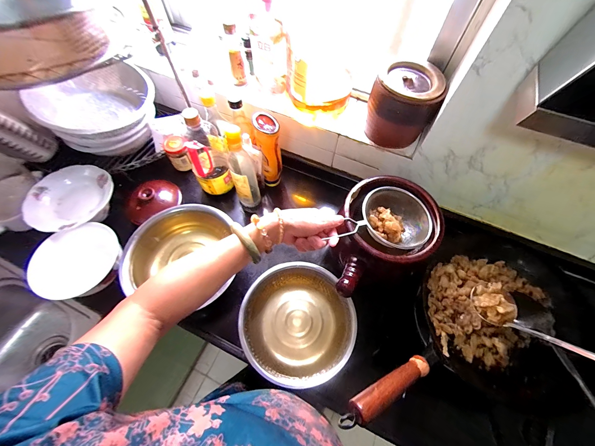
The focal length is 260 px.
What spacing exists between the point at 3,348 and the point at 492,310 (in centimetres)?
127.1

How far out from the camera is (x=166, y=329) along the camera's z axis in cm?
35.8

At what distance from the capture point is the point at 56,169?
73.8cm

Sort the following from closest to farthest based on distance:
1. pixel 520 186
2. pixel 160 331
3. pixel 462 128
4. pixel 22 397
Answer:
pixel 22 397 → pixel 160 331 → pixel 462 128 → pixel 520 186

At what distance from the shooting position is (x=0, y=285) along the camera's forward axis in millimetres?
695

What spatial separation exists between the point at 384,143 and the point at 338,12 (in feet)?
1.04

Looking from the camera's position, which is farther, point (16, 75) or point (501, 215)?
point (501, 215)

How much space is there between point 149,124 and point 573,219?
1.07 metres

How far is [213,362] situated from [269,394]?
1.15m

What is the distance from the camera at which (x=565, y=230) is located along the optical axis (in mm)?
607

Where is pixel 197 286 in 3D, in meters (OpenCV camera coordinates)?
(-0.141, 0.090, 0.359)

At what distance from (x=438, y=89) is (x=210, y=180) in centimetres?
56.6

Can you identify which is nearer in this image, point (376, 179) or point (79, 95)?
point (376, 179)

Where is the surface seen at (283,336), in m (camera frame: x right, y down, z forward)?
(-0.030, 0.257, 0.574)

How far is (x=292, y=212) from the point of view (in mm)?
431

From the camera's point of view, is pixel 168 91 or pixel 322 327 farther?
pixel 168 91

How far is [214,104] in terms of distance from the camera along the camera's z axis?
2.041 feet

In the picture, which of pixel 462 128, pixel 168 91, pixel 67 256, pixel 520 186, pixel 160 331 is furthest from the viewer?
pixel 168 91

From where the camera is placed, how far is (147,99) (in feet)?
2.25

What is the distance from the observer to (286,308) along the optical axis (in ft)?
1.97

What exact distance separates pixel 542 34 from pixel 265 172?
22.13 inches

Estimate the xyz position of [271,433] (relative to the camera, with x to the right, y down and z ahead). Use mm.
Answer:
(-26, 212, 256)

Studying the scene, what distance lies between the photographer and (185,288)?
34.9 cm
